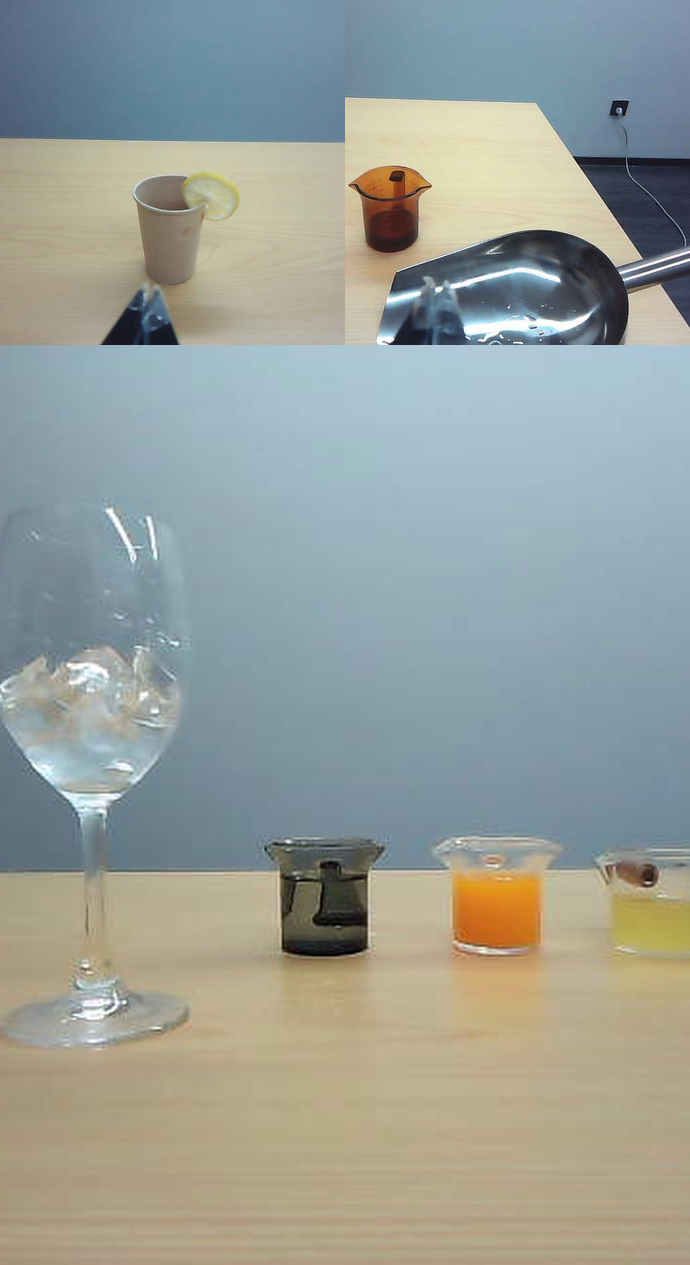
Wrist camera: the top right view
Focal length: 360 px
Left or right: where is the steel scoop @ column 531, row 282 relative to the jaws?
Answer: right
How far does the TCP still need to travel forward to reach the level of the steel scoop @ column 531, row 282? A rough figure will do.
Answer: 5 in
